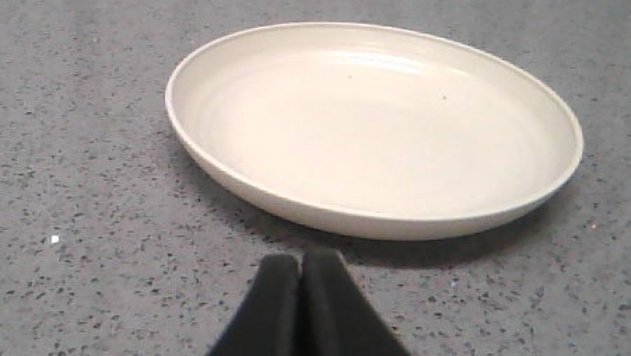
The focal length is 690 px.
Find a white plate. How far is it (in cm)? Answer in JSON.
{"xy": [356, 129], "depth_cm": 35.4}
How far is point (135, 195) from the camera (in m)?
0.298
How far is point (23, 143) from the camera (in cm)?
32.9
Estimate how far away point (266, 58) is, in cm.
39.8
